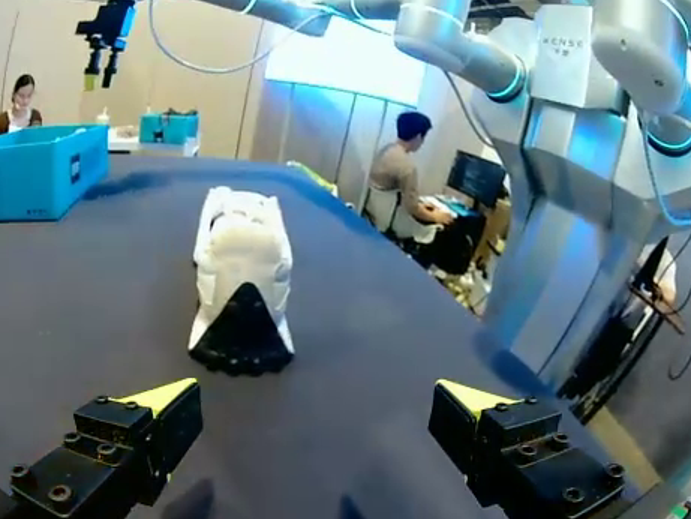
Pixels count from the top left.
[INFO] the spot at pixel (459, 285) range from camera (millimeters): 2485
[INFO] the spot at pixel (104, 218) range from camera (millimeters): 428
[INFO] the spot at pixel (332, 50) range from camera (millimeters): 1723
[INFO] the spot at pixel (68, 401) range from camera (millimeters): 151
[INFO] the spot at pixel (137, 194) range from camera (millimeters): 557
[INFO] the spot at pixel (360, 507) range from camera (millimeters): 163
[INFO] distance camera to the spot at pixel (305, 128) (millimeters): 2227
